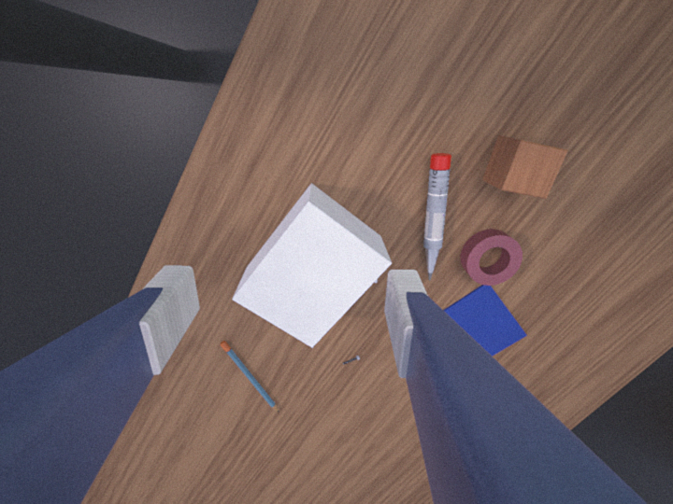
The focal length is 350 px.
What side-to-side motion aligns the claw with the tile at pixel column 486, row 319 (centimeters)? right by 19.2
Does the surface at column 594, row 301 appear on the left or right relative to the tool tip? right
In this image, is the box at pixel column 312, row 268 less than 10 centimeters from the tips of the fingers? no
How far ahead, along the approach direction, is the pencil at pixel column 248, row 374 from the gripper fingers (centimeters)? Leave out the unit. 21.4
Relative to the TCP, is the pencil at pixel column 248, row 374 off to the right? no
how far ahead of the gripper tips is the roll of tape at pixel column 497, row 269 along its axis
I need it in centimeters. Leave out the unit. 22.1
